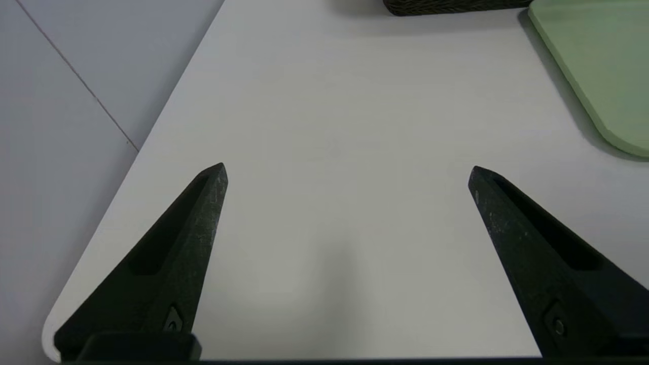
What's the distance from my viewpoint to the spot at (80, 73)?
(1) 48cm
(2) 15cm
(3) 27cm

3

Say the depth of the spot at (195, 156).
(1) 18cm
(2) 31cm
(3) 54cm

2

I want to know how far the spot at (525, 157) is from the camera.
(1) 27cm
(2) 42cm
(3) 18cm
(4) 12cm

1

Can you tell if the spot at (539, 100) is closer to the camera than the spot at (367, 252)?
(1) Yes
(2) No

2

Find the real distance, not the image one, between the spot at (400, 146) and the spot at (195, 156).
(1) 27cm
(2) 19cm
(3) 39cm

2

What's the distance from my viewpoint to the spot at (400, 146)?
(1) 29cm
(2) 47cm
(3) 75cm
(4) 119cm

1

